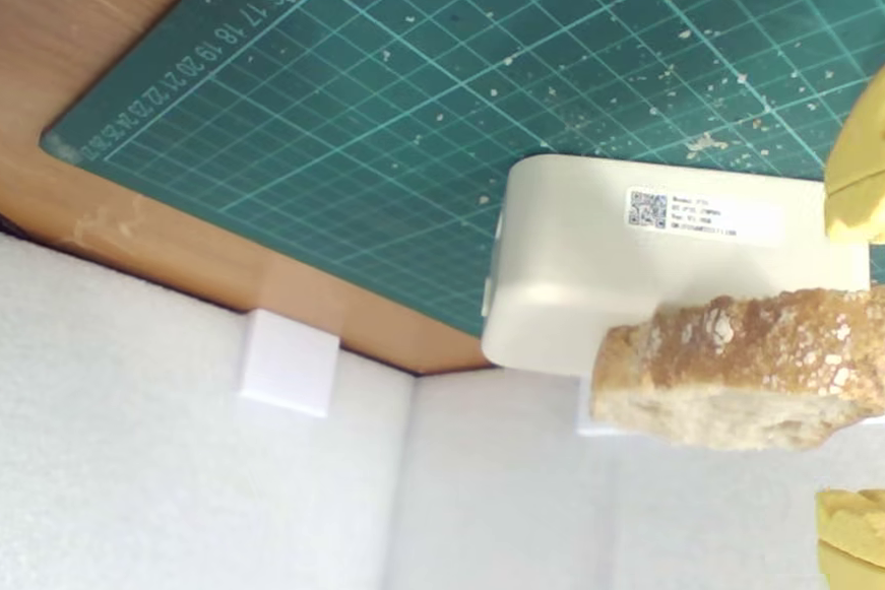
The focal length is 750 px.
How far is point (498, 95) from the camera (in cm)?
27.3
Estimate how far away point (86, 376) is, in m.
0.49
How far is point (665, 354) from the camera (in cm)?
26.8
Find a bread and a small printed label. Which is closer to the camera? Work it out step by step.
Bread: at (753, 373), depth ~ 23.5 cm
Small printed label: at (712, 218), depth ~ 29.4 cm
Comparison: 23.5 < 29.4
Answer: bread
